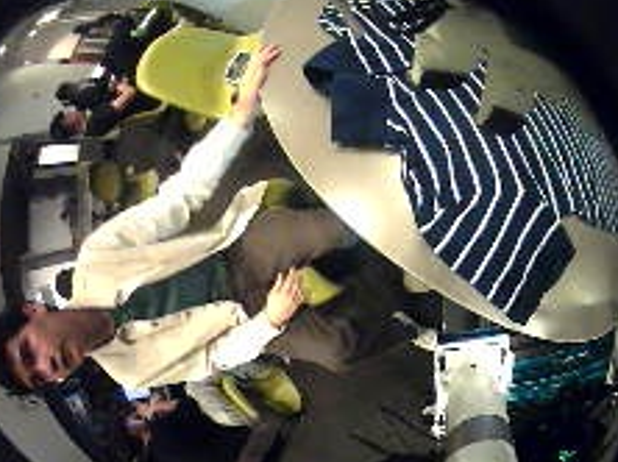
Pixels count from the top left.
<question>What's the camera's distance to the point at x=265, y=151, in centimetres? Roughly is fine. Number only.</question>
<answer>141</answer>
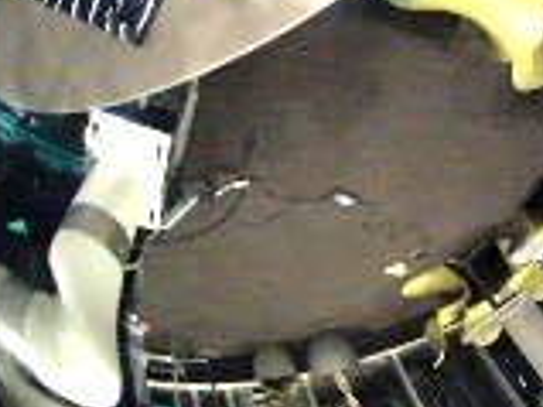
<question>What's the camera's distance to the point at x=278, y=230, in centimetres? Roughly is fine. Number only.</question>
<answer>156</answer>
